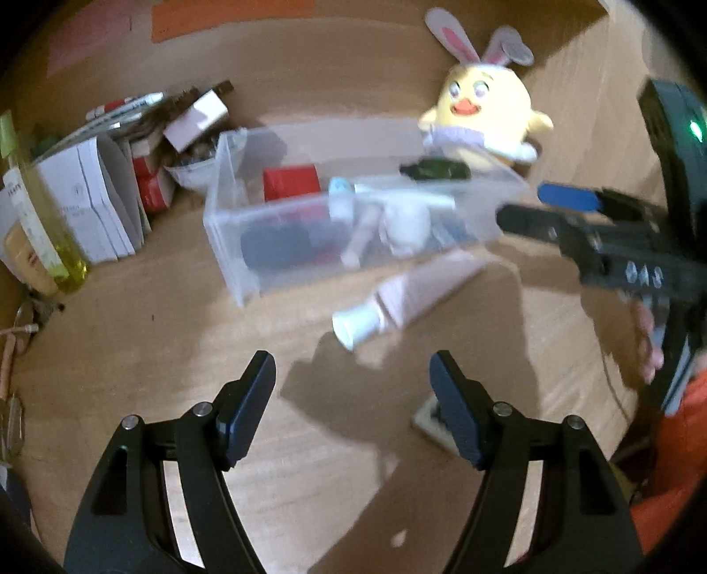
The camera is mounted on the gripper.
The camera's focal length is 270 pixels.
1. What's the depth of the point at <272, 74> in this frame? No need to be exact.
~27 centimetres
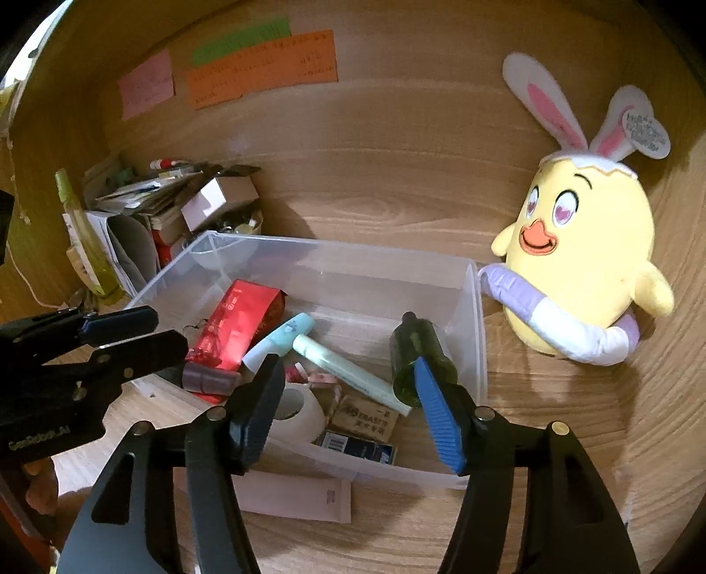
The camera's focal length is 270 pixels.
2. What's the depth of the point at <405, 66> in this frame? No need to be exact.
~20 centimetres
